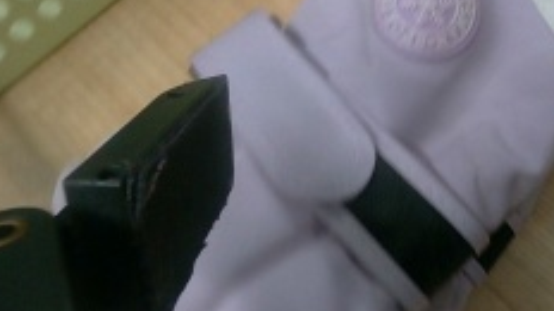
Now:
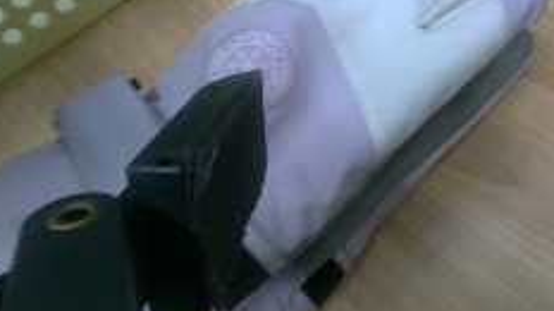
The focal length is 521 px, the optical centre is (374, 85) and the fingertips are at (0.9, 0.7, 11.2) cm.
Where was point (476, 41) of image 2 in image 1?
out of view
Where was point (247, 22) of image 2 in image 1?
out of view
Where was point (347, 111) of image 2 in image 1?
[548, 57]
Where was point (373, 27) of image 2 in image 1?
out of view
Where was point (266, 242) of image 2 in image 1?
[472, 218]
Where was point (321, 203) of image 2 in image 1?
[529, 171]
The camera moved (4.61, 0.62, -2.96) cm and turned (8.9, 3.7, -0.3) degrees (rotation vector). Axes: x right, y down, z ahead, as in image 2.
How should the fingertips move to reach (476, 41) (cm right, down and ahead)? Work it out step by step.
Same point in image 1: out of view, so can't triangulate
Estimated depth ~ 18.3 cm
Right of the camera = (x - centre x) * depth / focal length = (476 - 374) * 18.3 / 521 = 3.6 cm
Down from the camera = (y - centre y) * depth / focal length = (41 - 85) * 18.3 / 521 = -1.5 cm
Offset = (right, down, depth) - fingertips = (3.6, -1.5, 18.3) - (0.9, 0.7, 11.2) = (2.7, -2.2, 7.1) cm
If I closed now, would that point be between the fingertips? no
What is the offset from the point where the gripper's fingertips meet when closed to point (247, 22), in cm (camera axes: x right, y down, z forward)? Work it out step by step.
Same point in image 1: out of view, so can't triangulate
Estimated depth ~ 18.1 cm
Right of the camera = (x - centre x) * depth / focal length = (247 - 374) * 18.1 / 521 = -4.4 cm
Down from the camera = (y - centre y) * depth / focal length = (22 - 85) * 18.1 / 521 = -2.2 cm
Offset = (right, down, depth) - fingertips = (-4.4, -2.2, 18.1) - (0.9, 0.7, 11.2) = (-5.3, -2.9, 6.9) cm
If I closed now, would that point be between the fingertips? no
